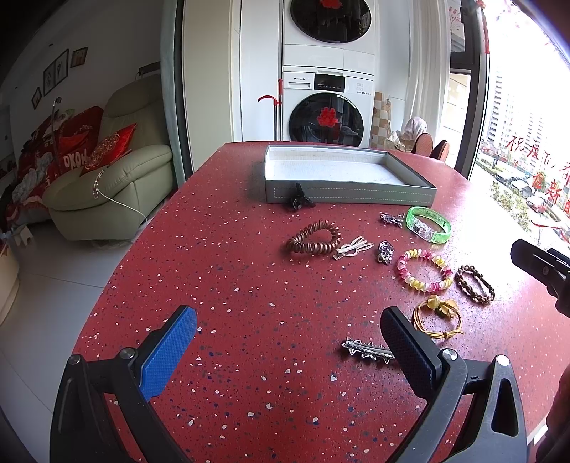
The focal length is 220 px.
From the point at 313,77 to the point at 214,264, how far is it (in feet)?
4.495

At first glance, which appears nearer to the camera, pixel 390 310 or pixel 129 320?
pixel 390 310

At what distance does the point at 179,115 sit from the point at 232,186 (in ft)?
3.222

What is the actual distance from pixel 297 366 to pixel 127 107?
1.860m

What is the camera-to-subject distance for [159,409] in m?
0.103

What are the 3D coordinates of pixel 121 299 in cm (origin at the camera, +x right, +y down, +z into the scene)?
(-17.2, 5.8, 17.6)

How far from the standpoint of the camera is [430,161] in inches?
23.10

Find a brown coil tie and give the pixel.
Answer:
(314, 238)

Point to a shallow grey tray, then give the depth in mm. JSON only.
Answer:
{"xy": [351, 194], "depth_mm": 312}

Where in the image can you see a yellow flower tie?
(437, 316)

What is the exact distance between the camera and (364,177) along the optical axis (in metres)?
0.398

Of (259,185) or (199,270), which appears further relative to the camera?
(259,185)

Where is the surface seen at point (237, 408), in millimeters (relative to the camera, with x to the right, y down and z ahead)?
(-33, 109, 113)

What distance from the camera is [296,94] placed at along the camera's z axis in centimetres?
114.4

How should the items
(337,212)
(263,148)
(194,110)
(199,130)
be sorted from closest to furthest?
(337,212), (263,148), (194,110), (199,130)

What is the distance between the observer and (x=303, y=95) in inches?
45.30

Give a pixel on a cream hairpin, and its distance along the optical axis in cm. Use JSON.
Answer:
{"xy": [352, 247], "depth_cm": 23.7}

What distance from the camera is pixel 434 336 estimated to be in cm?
13.6

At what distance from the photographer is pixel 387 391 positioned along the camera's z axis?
4.66 inches

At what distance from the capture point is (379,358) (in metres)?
0.139

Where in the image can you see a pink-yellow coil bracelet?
(424, 271)

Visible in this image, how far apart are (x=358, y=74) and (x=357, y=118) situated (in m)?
0.317

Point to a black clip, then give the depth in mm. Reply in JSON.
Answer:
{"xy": [298, 199], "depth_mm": 298}
